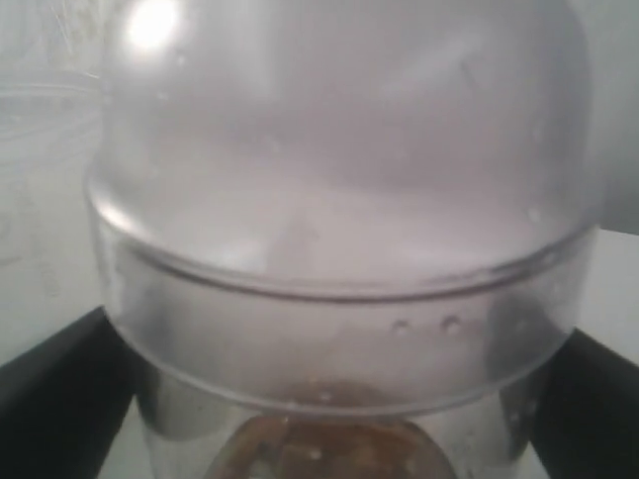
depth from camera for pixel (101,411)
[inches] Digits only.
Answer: 4.1
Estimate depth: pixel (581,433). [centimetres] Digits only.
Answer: 9.3
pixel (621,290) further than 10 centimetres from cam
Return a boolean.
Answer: True
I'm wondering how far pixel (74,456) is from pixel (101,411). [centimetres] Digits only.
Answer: 1.1
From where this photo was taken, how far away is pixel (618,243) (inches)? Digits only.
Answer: 14.2
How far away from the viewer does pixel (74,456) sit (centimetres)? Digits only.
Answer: 9.4
